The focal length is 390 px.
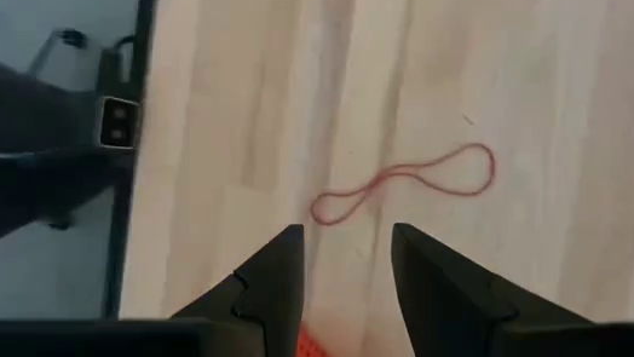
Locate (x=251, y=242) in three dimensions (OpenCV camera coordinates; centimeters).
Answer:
(-5.8, 5.6, 34.3)

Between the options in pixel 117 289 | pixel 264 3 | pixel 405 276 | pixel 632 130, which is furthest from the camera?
pixel 117 289

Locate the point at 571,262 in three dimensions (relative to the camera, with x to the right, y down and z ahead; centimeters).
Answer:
(19.1, 6.3, 29.5)

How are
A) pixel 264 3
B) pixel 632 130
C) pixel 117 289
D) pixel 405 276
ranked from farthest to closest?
pixel 117 289
pixel 264 3
pixel 632 130
pixel 405 276

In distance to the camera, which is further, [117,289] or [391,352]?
[117,289]

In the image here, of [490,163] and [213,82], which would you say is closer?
[490,163]

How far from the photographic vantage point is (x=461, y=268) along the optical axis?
0.077m

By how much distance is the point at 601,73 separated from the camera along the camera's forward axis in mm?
289

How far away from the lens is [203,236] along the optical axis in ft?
1.151

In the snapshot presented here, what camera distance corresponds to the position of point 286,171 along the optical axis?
0.336m

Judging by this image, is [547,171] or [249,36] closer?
[547,171]

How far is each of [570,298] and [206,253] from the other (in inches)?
11.68

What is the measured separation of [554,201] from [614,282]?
7.2 cm

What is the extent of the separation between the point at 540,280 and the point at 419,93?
0.561ft

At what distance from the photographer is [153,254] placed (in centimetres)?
36.2

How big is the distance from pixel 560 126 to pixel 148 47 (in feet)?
1.174

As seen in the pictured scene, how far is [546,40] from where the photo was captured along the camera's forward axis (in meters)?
0.296

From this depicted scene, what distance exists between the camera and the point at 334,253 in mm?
330

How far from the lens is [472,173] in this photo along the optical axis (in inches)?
12.12

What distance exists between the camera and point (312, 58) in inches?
12.98

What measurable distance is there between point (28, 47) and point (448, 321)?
48.5 cm

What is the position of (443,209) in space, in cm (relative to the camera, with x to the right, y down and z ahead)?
(10.0, 2.5, 31.2)

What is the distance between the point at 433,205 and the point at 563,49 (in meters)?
0.152
